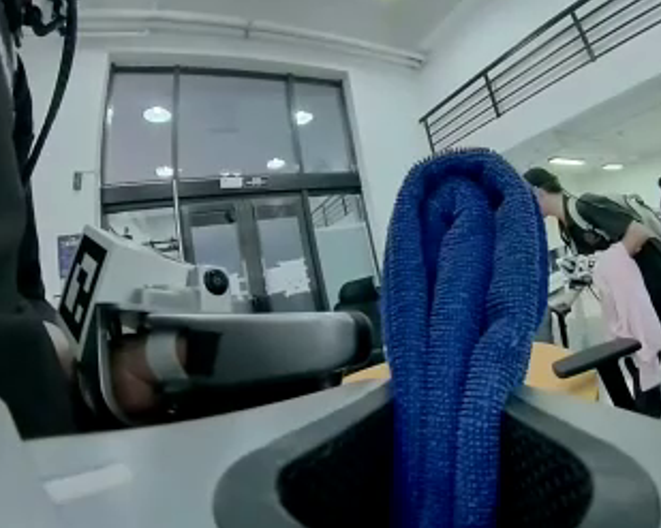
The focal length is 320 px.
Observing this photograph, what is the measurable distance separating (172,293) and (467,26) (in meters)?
5.582

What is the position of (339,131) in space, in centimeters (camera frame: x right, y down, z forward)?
(6.0, -211.3, 502.1)

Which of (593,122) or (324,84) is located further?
(324,84)

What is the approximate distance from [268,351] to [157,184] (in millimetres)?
4612

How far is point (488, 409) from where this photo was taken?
0.250 feet

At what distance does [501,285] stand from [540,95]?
14.172 ft

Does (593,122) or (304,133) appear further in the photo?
(304,133)

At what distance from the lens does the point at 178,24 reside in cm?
374.7

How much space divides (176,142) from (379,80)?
3305mm

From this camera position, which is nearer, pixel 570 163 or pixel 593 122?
pixel 593 122

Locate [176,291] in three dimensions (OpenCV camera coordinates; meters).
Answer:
(-0.088, 0.017, 0.190)

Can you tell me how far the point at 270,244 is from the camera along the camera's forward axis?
449.3cm

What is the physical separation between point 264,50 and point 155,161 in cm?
216.3

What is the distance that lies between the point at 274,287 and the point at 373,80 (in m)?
3.656

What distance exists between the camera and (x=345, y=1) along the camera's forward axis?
4206 millimetres

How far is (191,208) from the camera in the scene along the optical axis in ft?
13.852

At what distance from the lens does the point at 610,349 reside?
0.582 m

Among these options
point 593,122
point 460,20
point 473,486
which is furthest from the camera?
point 460,20

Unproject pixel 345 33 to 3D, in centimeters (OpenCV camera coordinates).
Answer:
(1.7, -354.5, 436.8)

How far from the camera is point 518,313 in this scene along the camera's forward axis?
0.081 metres

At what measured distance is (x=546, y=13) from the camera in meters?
2.613

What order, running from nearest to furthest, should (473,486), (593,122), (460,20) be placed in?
(473,486), (593,122), (460,20)

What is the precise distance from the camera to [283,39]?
426.4 centimetres
